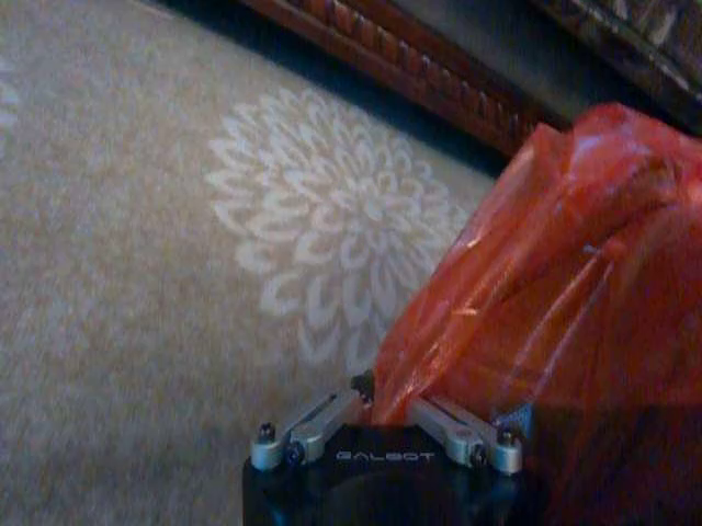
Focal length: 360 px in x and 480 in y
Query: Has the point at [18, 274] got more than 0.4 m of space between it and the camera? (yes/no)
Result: No.
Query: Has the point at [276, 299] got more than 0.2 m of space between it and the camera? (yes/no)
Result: Yes.
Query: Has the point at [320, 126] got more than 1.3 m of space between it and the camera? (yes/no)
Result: No.
